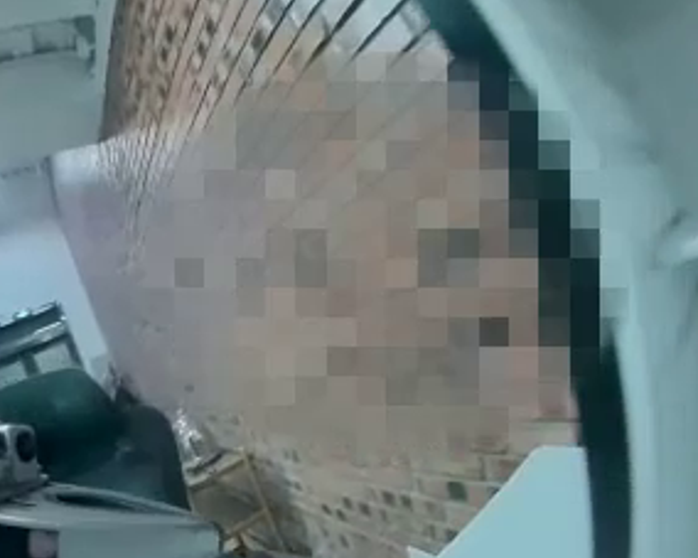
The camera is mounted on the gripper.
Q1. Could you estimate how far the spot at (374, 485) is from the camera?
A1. Around 32.0 inches.

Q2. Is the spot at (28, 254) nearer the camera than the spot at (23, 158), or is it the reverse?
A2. The spot at (23, 158).

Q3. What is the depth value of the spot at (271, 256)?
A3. Around 34.8 inches.

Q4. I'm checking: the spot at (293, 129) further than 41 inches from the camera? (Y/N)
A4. N.

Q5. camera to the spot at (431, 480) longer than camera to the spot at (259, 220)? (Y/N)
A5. N.

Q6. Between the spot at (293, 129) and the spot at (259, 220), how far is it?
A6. Around 9.7 inches.

